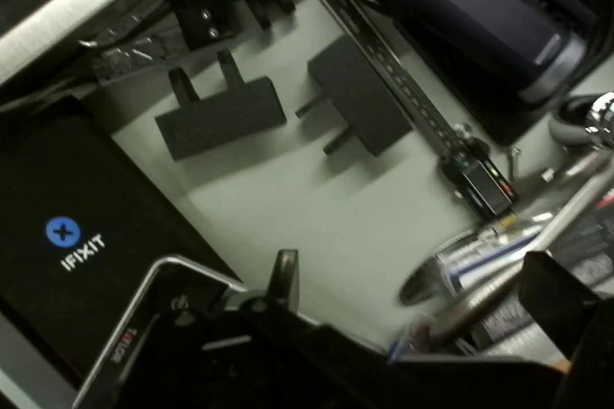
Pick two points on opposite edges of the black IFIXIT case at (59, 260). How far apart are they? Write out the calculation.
True span ≈ 13.0 cm
Opposite edges: (10, 306), (147, 179)
Span in the image = sqrt((147 - 10)^2 + (306 - 179)^2) = 187 px
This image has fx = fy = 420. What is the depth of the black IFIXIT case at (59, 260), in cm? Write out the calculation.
Distance = focal length * true span / span in the image = 420 * 13.0 / 187 = 29.2 cm
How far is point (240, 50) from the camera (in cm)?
29.1
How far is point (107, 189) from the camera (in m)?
0.281
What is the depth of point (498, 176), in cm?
30.1
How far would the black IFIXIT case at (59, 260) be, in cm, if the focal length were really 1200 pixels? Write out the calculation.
Distance = focal length * true span / span in the image = 1200 * 13.0 / 187 = 83.4 cm
